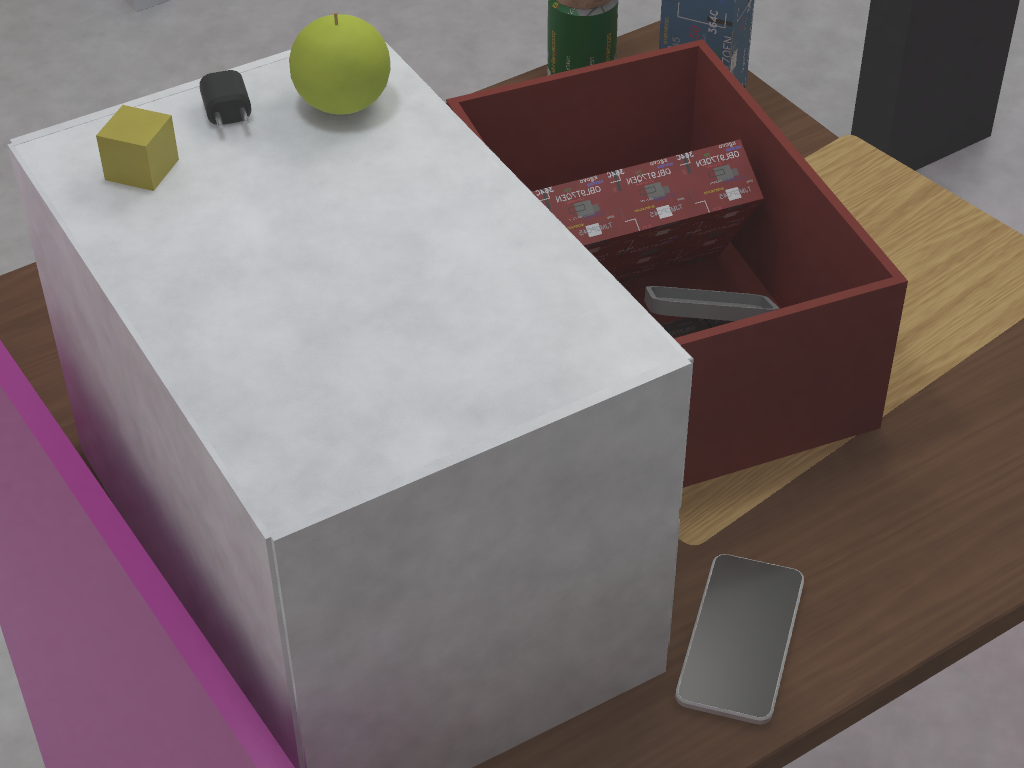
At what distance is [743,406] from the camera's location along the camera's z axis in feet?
4.98

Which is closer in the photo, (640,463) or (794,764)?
(640,463)

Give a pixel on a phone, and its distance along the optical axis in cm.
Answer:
(740, 639), 143.1 cm

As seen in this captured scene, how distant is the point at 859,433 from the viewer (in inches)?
63.06

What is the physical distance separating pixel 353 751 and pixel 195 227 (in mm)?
383

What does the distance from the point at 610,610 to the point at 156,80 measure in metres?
2.54

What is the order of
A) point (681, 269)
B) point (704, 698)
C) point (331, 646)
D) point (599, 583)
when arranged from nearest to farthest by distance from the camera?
point (331, 646) < point (599, 583) < point (704, 698) < point (681, 269)

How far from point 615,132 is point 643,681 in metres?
0.59

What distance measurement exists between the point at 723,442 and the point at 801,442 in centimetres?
8.2

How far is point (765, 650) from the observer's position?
1423mm

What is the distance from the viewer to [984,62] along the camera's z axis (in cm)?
330.9

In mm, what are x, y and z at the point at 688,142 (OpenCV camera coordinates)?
(174, -239, 1814)

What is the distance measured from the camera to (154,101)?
55.46 inches

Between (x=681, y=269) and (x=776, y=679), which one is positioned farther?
(x=681, y=269)

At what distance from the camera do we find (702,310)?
152.6 cm

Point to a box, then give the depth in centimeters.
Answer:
[659, 210], 161.9 centimeters

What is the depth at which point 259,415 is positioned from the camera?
116.1 cm

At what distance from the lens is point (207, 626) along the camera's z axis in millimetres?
1366

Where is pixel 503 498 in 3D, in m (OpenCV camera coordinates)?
(-0.005, 0.073, 1.176)
